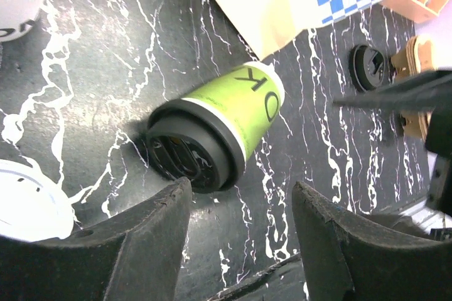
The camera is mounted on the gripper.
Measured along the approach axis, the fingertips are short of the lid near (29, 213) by 0.6 cm.
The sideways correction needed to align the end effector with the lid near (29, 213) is 15.0 cm left.
